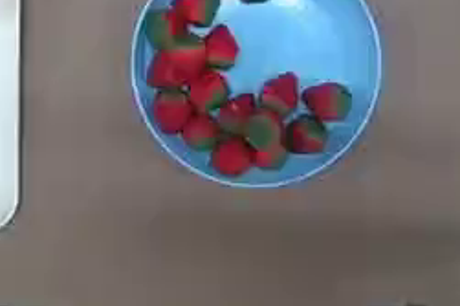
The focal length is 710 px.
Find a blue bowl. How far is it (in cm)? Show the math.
Location: (316, 33)
Endpoints: (131, 63), (380, 63)
Size in the image = 380 - 131 = 249 px
Physical size ≈ 19.8 cm
Distance from the camera = focal length · physical size / size in the image = 710 · 19.8 / 249 = 56.5 cm
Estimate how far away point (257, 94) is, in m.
0.59
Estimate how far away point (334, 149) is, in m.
0.58
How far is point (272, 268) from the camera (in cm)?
61.7
